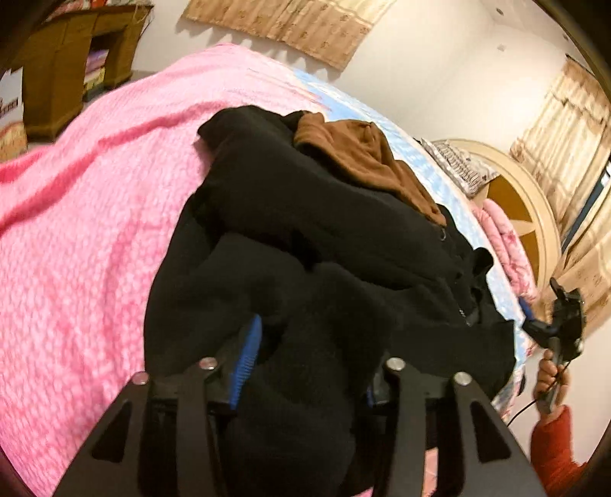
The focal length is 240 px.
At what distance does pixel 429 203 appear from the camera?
0.334 m

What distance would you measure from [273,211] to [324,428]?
0.375 ft

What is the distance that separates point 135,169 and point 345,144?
208 mm

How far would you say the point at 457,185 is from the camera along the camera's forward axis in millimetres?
1194

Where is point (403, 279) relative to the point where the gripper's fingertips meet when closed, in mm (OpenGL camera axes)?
(84, 20, -44)

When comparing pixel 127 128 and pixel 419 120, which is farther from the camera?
pixel 419 120

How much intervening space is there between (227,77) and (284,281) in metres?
0.451

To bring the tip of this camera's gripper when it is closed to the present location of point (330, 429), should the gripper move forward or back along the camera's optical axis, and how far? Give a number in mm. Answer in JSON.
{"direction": "back", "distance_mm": 66}

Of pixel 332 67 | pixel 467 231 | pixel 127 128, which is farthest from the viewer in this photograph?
pixel 332 67

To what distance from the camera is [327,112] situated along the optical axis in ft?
1.667

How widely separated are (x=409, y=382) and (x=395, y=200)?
0.191 m

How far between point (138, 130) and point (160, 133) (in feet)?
0.075

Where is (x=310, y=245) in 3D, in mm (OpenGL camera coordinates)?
(8, 9, -142)

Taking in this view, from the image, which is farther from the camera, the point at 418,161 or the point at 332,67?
the point at 332,67

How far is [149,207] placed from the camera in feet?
0.412

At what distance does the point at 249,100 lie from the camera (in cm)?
29.9

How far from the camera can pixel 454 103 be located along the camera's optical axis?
145.1cm

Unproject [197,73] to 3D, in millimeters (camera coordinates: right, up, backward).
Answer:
(-182, 338, -294)

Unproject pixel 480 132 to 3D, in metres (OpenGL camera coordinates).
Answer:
(1.491, 1.047, -1.260)

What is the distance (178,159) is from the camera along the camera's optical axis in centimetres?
16.0

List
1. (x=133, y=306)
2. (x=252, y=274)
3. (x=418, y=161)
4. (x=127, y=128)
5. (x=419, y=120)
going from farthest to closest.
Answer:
(x=419, y=120) → (x=418, y=161) → (x=127, y=128) → (x=252, y=274) → (x=133, y=306)

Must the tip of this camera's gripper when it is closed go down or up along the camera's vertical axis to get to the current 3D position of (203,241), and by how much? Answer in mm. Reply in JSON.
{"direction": "up", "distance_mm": 46}

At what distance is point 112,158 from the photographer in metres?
0.125

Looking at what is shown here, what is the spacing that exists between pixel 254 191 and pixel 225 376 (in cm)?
10.5

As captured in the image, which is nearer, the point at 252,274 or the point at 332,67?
the point at 252,274

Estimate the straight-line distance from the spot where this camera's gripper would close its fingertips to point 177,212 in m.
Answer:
0.103

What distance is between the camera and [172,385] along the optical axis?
0.062 meters
